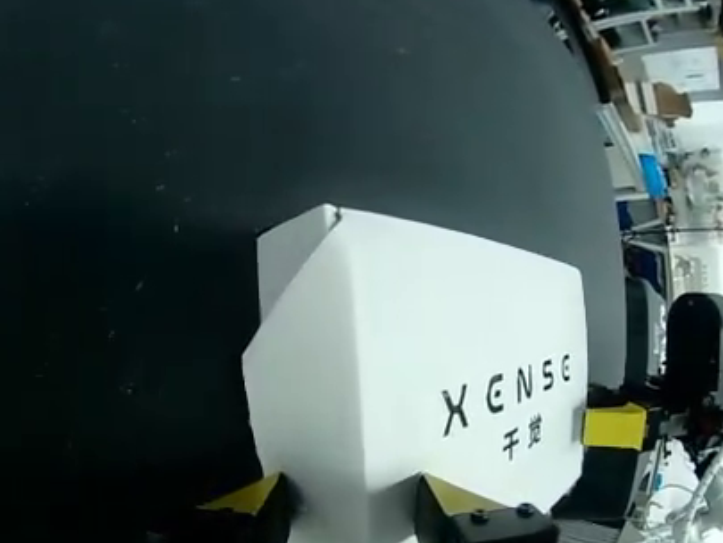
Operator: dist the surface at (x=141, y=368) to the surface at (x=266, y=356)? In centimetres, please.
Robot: 3.8 cm.
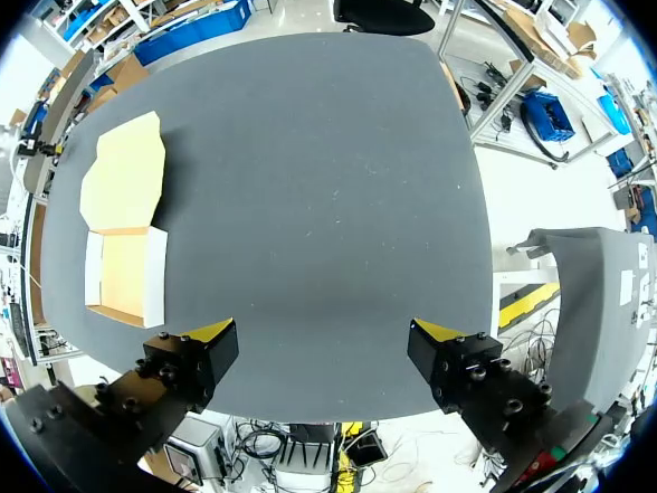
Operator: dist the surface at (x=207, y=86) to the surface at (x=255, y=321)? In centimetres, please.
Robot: 42.6 cm.
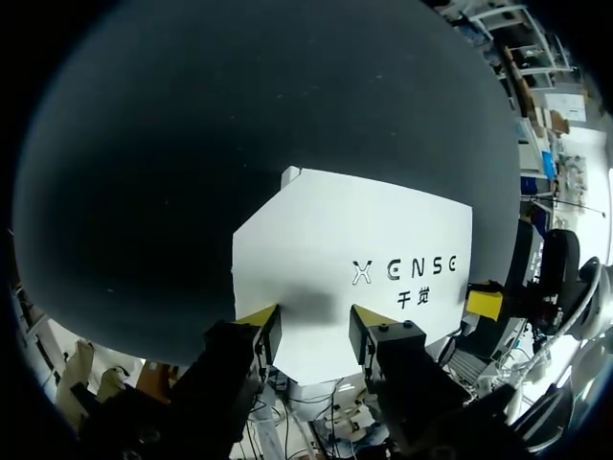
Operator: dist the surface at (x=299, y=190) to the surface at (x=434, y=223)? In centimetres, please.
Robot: 12.4 cm.
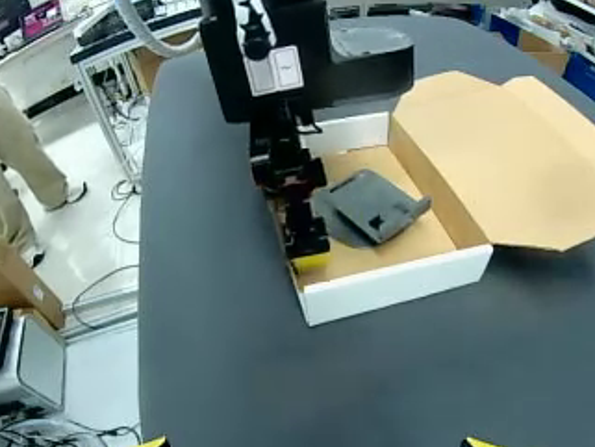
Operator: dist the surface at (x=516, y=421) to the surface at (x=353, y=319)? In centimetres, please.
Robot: 13.3 cm.
